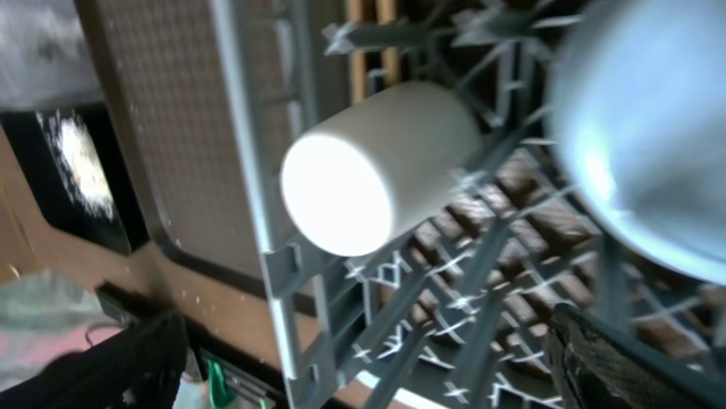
Vertically, in the gripper's view, how far is the white cup at (369, 180) from the jaws' center line? Roughly is fine.
Target offset 0.02 m up.
From the tips of the fingers, how far forward along the approach axis is the white cup at (369, 180)? Roughly is fine.
Still 0.06 m.
